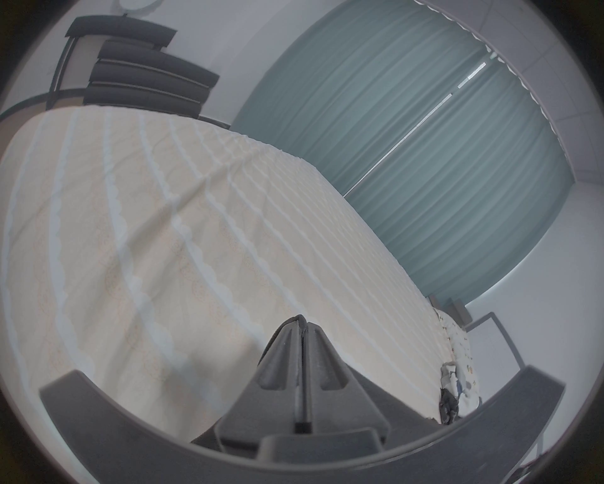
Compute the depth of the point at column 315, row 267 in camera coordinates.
317mm.
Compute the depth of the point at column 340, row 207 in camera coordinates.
846mm.
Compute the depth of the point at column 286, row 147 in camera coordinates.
1529mm.
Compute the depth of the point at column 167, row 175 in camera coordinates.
203mm.
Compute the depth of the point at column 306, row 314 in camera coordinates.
227mm.
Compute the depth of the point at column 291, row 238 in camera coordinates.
326mm.
